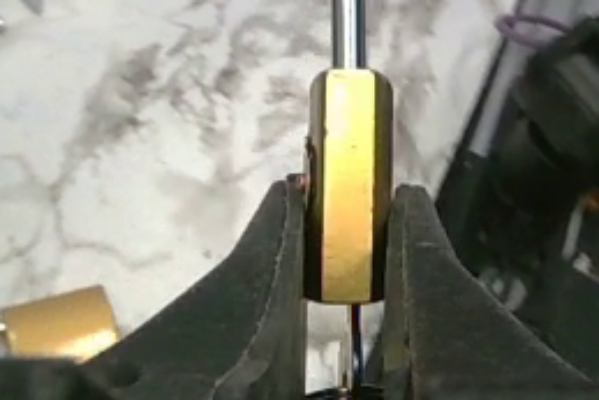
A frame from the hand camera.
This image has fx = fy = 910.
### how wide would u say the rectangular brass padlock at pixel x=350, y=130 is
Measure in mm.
About 11 millimeters

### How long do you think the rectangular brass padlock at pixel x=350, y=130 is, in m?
About 0.031 meters

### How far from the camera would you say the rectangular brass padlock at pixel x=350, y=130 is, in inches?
About 4.8 inches

